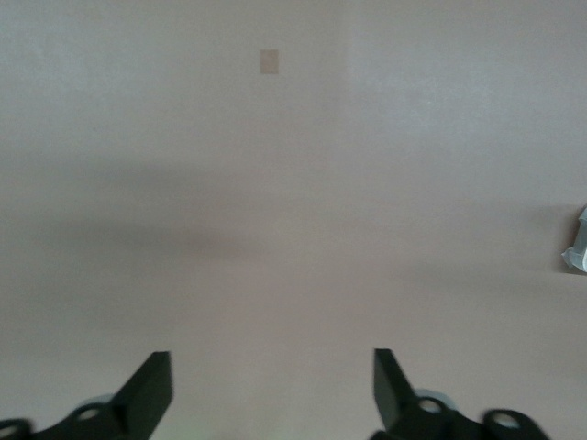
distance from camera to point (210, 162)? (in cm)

48.6 centimeters.

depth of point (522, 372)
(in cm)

59.1 centimeters.

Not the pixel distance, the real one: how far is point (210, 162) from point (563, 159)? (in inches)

19.4 inches.

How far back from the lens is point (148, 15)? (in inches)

17.1 inches.

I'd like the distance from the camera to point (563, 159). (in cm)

49.5 centimeters.

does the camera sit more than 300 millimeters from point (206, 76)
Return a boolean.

True

